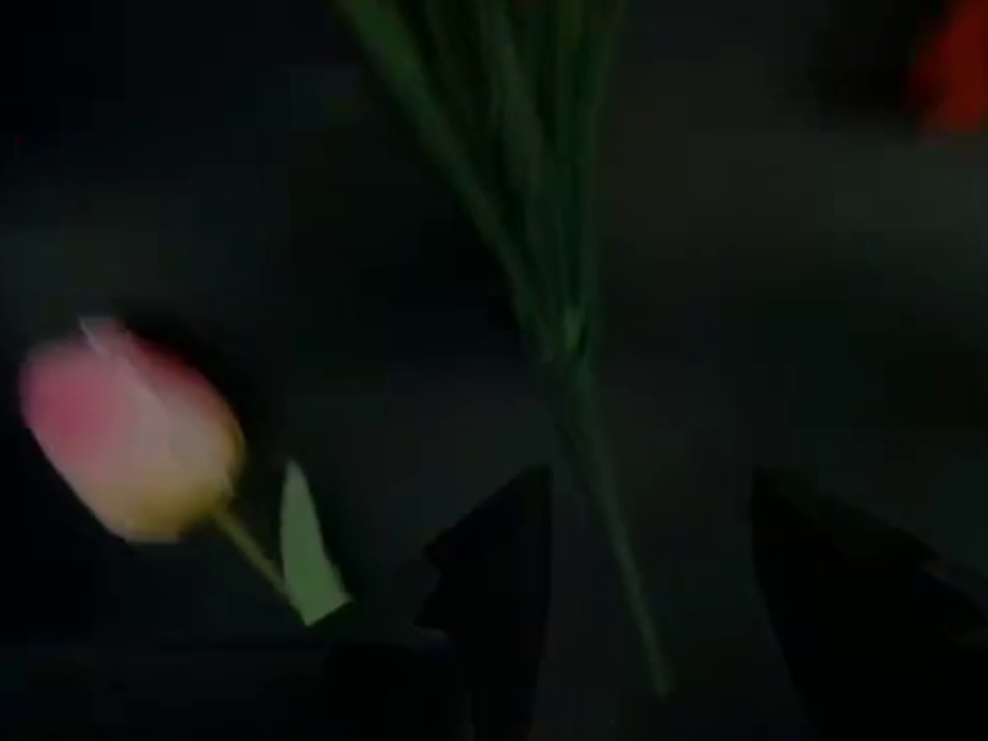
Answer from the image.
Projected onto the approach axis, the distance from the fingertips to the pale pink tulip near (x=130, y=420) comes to 0.041 m.
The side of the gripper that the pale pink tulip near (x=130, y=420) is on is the left.
